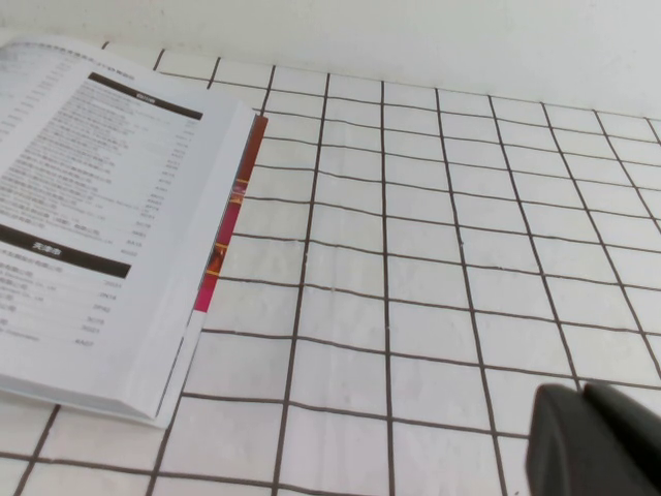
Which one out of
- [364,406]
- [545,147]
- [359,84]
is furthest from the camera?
[359,84]

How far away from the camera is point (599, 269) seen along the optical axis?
0.39 meters

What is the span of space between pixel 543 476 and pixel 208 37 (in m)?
0.52

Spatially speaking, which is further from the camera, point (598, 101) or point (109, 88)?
point (598, 101)

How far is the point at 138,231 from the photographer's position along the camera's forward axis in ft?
1.14

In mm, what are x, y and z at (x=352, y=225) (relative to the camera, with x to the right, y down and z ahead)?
(18, -25, 396)

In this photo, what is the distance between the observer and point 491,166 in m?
0.47

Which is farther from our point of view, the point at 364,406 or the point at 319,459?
the point at 364,406

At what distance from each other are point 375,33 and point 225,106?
156mm

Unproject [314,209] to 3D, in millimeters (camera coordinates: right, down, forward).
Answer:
(-7, -36, 404)

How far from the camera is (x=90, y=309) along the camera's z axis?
0.982 feet

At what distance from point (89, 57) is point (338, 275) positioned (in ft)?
0.82

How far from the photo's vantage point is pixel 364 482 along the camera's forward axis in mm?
260

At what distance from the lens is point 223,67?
21.53 inches

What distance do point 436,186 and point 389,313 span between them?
0.460 ft

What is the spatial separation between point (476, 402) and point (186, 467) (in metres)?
0.14

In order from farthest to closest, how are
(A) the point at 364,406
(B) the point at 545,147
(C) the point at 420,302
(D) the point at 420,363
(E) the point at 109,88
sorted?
1. (B) the point at 545,147
2. (E) the point at 109,88
3. (C) the point at 420,302
4. (D) the point at 420,363
5. (A) the point at 364,406

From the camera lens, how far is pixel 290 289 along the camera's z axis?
0.34 m

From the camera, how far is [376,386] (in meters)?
0.30

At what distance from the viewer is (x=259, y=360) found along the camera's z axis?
0.30m

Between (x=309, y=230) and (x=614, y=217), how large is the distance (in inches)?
8.69

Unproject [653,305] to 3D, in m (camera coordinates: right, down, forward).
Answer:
(0.195, 0.024, 0.372)
